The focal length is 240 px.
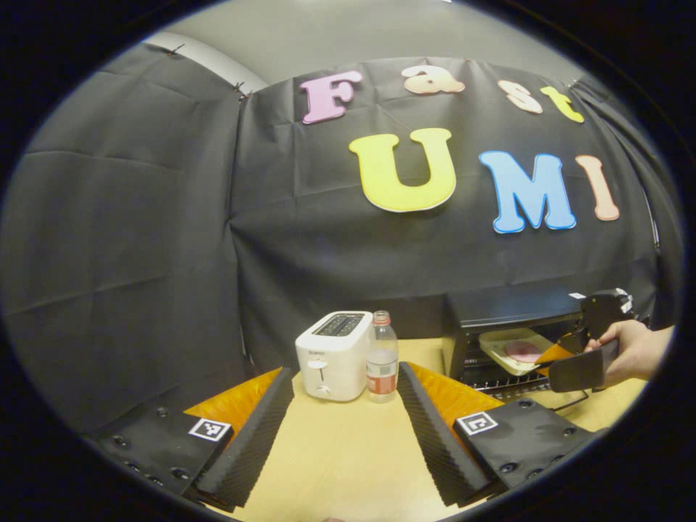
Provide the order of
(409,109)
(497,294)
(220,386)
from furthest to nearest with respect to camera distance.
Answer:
(409,109)
(220,386)
(497,294)

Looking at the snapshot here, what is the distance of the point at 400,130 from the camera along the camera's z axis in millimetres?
722

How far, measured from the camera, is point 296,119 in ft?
2.753

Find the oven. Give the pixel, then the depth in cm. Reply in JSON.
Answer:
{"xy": [510, 311], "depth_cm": 38.1}

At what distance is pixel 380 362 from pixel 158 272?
0.654 m

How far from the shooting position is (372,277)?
30.11 inches

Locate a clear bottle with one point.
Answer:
(382, 357)

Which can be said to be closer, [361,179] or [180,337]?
[180,337]

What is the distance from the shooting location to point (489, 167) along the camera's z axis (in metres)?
0.633

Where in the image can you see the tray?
[518,348]

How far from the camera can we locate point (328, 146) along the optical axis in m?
0.789

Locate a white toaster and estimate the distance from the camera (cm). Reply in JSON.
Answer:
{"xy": [333, 355], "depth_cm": 42.3}

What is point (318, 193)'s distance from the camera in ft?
2.574

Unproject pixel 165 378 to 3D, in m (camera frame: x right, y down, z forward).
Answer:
(-0.556, 0.411, 0.456)

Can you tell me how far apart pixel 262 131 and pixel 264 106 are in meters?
0.216

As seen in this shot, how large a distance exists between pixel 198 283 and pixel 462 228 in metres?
0.873

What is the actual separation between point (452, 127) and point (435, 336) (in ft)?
2.858

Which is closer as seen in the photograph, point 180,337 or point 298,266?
point 180,337

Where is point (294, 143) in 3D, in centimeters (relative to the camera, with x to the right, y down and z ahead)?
(-21.3, -55.2, 83.1)

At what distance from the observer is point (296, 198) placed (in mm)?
801

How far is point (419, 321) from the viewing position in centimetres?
75.2
